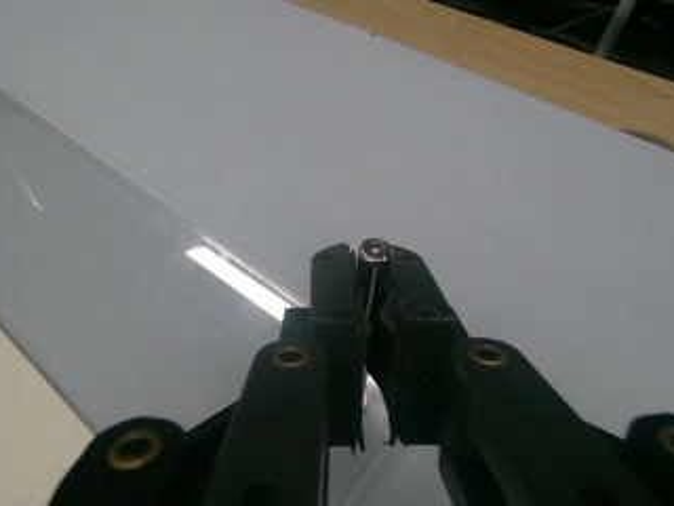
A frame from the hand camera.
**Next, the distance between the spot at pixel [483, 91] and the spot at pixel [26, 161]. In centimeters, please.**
21.5 centimeters

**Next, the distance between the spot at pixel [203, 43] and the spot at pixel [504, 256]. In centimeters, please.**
20.0 centimeters

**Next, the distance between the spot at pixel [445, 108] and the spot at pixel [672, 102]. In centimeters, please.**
14.6 centimeters

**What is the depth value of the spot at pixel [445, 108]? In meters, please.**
0.223 meters

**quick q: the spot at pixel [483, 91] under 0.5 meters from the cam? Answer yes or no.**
yes

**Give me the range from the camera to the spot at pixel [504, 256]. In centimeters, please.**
16.9 centimeters

